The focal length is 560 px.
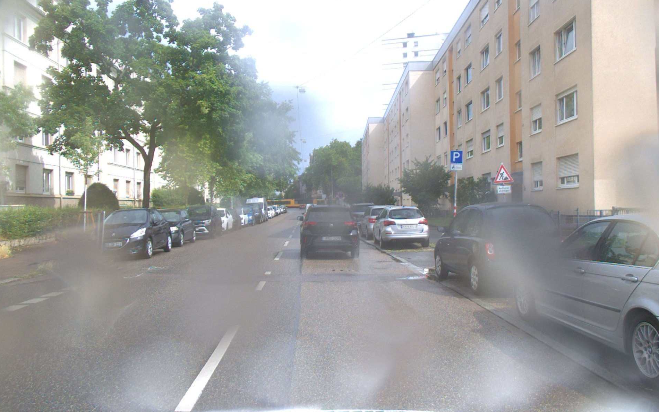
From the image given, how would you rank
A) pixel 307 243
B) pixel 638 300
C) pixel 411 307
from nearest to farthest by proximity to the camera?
pixel 638 300, pixel 411 307, pixel 307 243

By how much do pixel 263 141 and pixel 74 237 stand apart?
1217 cm

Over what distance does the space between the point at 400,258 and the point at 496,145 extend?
21792 millimetres

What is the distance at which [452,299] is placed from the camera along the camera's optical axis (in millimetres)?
9118

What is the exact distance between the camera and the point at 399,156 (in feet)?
231

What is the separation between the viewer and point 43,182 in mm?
38290

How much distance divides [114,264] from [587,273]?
12812 mm

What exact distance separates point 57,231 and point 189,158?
2028 centimetres

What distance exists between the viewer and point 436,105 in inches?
2297

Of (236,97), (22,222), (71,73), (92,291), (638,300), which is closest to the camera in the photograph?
(638,300)

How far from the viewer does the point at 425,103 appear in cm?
5944

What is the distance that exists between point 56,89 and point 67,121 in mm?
5629

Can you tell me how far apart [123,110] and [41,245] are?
9695mm

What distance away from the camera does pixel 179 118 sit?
27.8 metres

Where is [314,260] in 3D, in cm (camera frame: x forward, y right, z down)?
(1585, -42, 146)

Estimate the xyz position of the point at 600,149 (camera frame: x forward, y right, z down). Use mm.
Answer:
(21952, 10701, -2125)

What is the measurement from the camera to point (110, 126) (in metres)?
32.5

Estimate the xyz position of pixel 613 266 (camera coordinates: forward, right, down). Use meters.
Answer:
(5.40, 2.74, 0.56)

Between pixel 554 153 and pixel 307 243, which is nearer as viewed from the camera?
pixel 307 243

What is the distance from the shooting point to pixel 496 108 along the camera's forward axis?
116ft

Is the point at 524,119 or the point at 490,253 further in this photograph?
the point at 524,119

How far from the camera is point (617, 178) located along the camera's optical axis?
72.0 feet

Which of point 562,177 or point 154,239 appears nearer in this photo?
point 154,239
